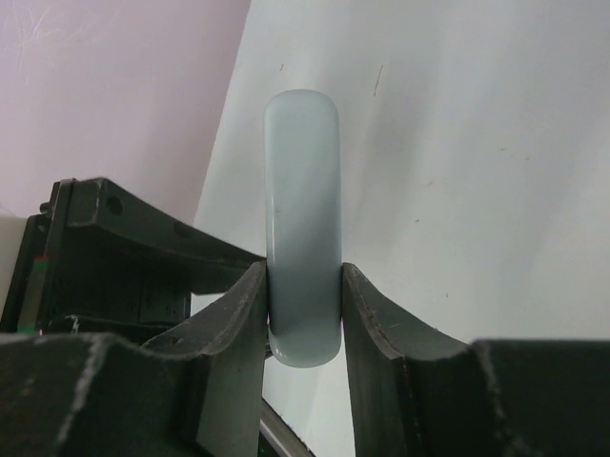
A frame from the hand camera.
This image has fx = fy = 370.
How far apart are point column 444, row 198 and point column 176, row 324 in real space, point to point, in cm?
Approx. 18.6 centimetres
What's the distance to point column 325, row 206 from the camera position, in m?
Approx. 0.136 metres
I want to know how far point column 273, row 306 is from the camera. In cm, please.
Approx. 13.8 centimetres
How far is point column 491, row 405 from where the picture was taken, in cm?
Approx. 3.7 centimetres
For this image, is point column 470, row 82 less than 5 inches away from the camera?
No
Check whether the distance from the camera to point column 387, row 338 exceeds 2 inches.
Yes
